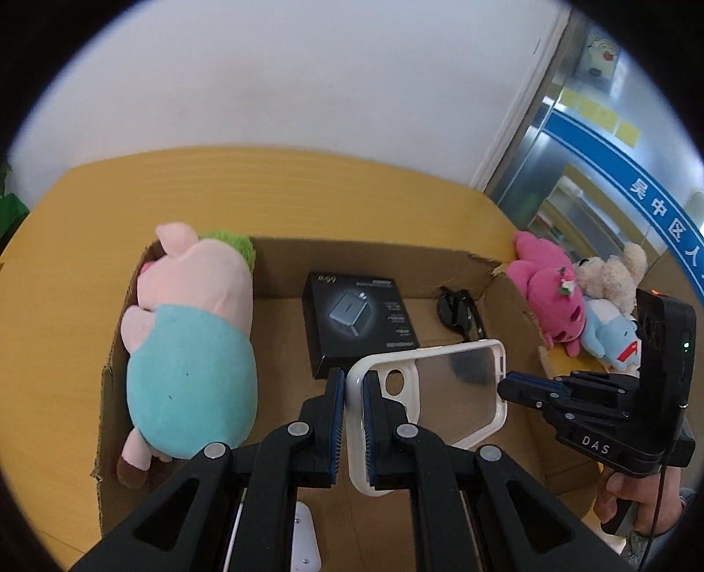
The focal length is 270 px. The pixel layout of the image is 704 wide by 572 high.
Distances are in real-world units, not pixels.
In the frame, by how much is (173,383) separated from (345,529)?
172 mm

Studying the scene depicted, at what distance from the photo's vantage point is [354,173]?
580 millimetres

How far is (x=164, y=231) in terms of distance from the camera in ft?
0.55

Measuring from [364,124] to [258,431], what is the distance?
2.276 ft

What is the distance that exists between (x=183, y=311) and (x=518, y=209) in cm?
98.8

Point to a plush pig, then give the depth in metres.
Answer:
(189,334), 0.137 metres

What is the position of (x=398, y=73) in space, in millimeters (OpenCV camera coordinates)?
(110, -567, 478)

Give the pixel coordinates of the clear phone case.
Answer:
(434, 391)

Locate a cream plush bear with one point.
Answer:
(611,273)

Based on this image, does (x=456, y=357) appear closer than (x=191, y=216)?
Yes

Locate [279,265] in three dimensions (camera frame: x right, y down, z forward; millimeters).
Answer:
(-74, -39, 263)

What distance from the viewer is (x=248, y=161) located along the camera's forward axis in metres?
0.50

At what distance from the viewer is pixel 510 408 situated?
0.28 m

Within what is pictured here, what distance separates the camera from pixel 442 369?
0.16m

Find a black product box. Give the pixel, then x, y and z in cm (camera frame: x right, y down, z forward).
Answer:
(356,317), at (0.3, 1.2, 24.9)

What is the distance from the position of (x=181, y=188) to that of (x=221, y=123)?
0.24 metres

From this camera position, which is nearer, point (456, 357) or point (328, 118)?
point (456, 357)

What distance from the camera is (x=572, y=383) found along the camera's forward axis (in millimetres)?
159

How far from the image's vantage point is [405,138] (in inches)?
25.10

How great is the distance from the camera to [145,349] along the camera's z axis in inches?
4.74

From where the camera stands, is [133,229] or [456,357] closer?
[456,357]
